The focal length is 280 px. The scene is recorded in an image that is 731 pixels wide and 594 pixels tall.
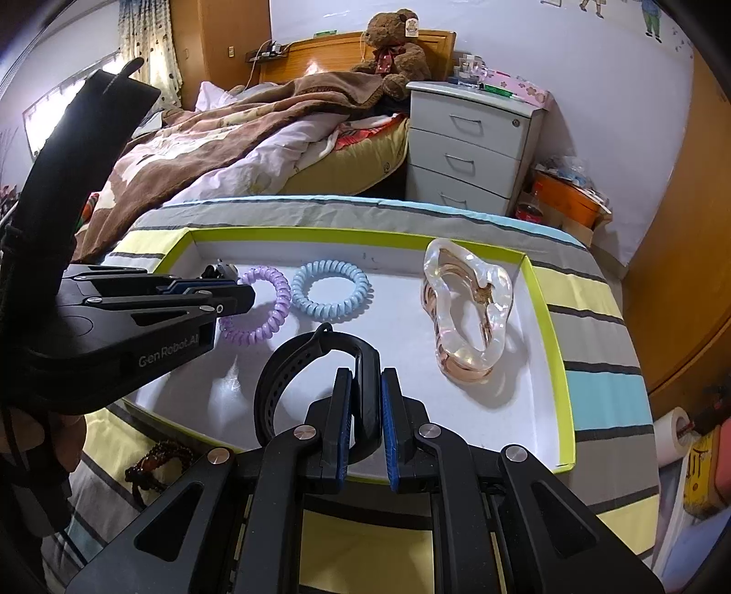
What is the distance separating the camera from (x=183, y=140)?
83.2 centimetres

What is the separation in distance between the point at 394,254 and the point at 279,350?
112 millimetres

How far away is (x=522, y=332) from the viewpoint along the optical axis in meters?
0.174

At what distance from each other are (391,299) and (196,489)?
6.44 inches

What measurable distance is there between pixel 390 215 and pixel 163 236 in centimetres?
26.3

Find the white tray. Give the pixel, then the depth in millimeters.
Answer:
(546, 320), 146 millimeters

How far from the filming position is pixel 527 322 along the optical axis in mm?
170

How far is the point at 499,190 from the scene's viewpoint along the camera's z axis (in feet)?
2.503

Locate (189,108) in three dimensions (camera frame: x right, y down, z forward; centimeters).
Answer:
(-146.5, -166.9, 158.5)

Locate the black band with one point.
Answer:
(315,365)

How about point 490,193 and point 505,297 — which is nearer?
point 505,297

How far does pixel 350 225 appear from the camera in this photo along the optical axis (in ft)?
0.834

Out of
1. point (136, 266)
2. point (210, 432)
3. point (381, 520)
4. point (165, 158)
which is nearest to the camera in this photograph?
point (381, 520)

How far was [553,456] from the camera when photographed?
4.18 inches

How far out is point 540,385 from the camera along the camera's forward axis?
140 millimetres

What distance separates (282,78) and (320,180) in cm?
146.5

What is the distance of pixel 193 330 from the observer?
9.3 cm

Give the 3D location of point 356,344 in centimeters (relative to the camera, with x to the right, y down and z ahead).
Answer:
(-0.3, 1.7, 12.4)

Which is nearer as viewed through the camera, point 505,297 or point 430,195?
point 505,297
